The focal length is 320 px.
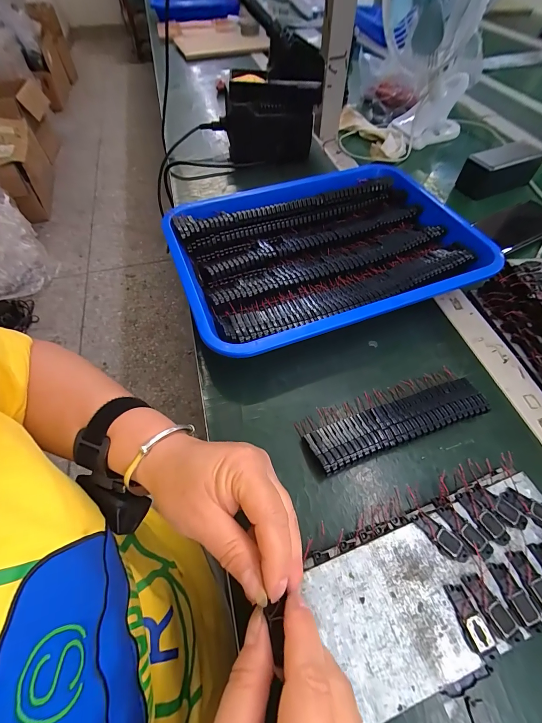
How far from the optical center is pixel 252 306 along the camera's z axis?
1.167ft

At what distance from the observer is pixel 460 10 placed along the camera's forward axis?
0.48 m

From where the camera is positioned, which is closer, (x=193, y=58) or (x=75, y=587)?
(x=75, y=587)

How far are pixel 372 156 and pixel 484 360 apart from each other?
17.30 inches

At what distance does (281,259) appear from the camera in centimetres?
39.5

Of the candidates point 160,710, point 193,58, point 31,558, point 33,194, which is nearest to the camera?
point 31,558

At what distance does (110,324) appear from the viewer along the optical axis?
1471 millimetres

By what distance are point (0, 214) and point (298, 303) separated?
1953 mm

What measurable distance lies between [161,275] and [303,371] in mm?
1492

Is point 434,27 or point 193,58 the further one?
point 193,58

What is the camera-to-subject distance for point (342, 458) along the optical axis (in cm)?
26.6

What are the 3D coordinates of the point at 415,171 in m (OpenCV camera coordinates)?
(0.320, -0.419, 0.698)

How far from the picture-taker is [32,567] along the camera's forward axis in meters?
0.17

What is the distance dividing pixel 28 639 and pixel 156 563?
0.13 m

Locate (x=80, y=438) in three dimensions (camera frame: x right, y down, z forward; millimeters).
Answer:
(-150, 61, 248)

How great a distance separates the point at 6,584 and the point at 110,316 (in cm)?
150.8

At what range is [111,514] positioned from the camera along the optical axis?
0.801 feet

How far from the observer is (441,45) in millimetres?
507

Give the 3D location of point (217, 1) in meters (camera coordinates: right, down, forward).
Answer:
(-0.223, -1.510, 1.325)

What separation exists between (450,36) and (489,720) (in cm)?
81.5

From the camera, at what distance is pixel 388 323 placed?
1.201ft

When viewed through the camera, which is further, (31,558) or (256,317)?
(256,317)

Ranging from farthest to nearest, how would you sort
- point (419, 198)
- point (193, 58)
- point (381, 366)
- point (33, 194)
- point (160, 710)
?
1. point (33, 194)
2. point (193, 58)
3. point (419, 198)
4. point (381, 366)
5. point (160, 710)
